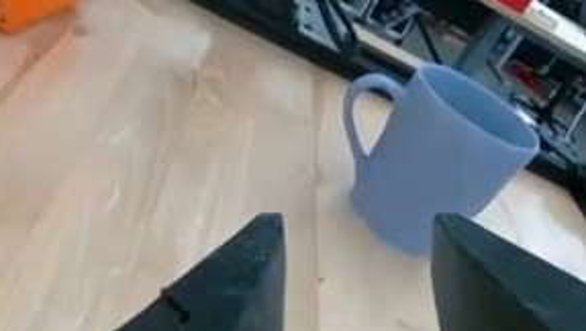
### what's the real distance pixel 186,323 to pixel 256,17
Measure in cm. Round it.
54

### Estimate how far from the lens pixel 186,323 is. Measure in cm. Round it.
7

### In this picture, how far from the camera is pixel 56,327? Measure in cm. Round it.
25

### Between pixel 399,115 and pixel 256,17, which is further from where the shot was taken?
pixel 256,17

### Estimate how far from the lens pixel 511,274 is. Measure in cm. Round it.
8

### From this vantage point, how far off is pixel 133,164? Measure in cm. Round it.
36

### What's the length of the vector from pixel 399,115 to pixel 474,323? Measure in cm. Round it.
32

